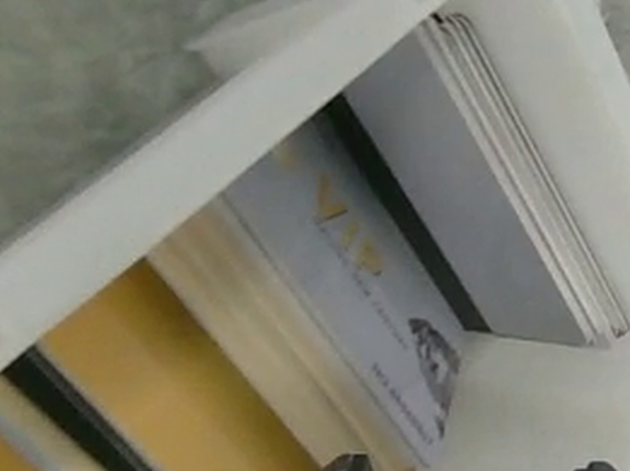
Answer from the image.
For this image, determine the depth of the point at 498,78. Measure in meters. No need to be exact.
It's roughly 0.20 m from the lens.
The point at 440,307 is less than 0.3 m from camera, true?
Yes
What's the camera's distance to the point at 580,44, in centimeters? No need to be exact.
That's 18 cm.
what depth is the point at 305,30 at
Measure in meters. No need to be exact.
Depth: 0.15 m.
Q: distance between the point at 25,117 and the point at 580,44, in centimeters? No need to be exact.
11 cm
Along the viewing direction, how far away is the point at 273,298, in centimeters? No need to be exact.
Somewhere near 20 cm.
